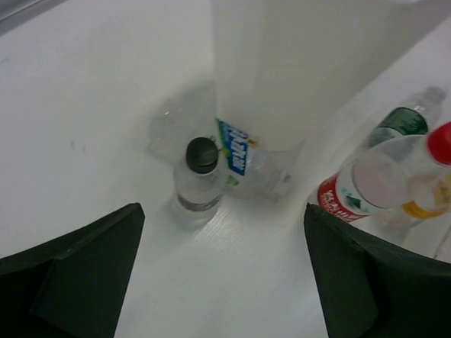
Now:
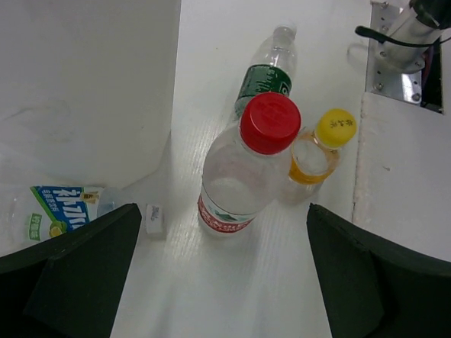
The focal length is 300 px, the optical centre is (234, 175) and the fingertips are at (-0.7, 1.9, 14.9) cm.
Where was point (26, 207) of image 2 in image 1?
[209, 129]
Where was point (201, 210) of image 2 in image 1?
[324, 191]
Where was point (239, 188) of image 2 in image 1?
[390, 183]
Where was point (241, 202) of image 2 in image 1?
[383, 195]
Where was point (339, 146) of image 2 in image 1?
out of view
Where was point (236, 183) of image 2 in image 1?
[391, 179]
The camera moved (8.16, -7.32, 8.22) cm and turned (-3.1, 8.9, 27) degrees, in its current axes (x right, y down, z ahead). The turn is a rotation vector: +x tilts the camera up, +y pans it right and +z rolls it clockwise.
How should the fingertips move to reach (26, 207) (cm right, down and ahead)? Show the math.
Match in image 1: (209, 129)
Lens distortion: small
Corrected for the turn = (209, 129) rotated by (3.1, -8.9, -27) degrees = (139, 139)
Shift in x = 139 − 26 = 113 px
Pixels from centre = 139 − 234 = -95 px
Depth = (focal length × move right − pixels from centre × move ahead) / shift = (300 × 8.16 − (-95) × 8.22) / 113 = (2448 − (-780.9)) / 113 = 3228.9 / 113 = 28.6 cm
Right of the camera ≈ -20.1 cm
Down from the camera ≈ 3.2 cm
Offset = (right, down, depth) − fingertips = (-20.1, 3.2, 28.6) − (-0.7, 1.9, 14.9) = (-19.4, 1.3, 13.7) cm
Between the fingers? no
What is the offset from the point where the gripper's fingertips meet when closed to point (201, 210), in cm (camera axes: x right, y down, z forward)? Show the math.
Match in image 1: (324, 191)
Lens distortion: small
Corrected for the turn = (324, 191) rotated by (3.1, -8.9, -27) degrees = (271, 144)
Shift in x = 271 − 201 = 70 px
Pixels from centre = 271 − 234 = 37 px
Depth = (focal length × move right − pixels from centre × move ahead) / shift = (300 × 8.16 − 37 × 8.22) / 70 = (2448 − 304.14) / 70 = 2143.86 / 70 = 30.6 cm
Right of the camera = (x − centre x) × depth / focal length = (201 − 234) × 30.6 / 300 = -3.4 cm
Down from the camera = (y − centre y) × depth / focal length = (210 − 175) × 30.6 / 300 = 3.6 cm
Offset = (right, down, depth) − fingertips = (-3.4, 3.6, 30.6) − (-0.7, 1.9, 14.9) = (-2.7, 1.7, 15.7) cm
Between the fingers? no
